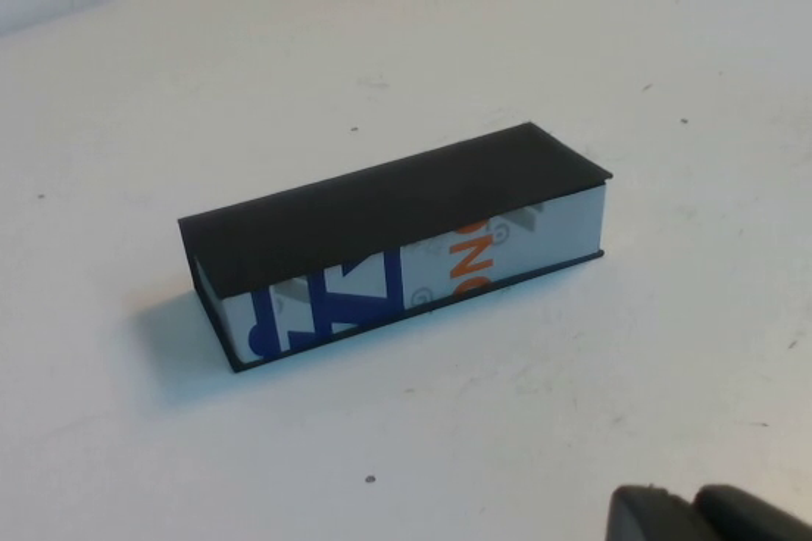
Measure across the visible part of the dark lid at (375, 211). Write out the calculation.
True size ~ 16.3 cm
Edge pixels: (198, 260), (578, 155)
Size in the image = sqrt((578 - 198)**2 + (260 - 155)**2) = 394 px
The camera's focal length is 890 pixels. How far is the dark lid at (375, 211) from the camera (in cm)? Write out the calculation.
Depth = focal length * true size / size in the image = 890 * 16.3 / 394 = 36.8 cm
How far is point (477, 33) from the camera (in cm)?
55.6
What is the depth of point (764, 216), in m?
0.368
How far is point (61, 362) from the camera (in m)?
0.368
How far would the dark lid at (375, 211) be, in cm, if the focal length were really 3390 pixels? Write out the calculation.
Depth = focal length * true size / size in the image = 3390 * 16.3 / 394 = 140.2 cm
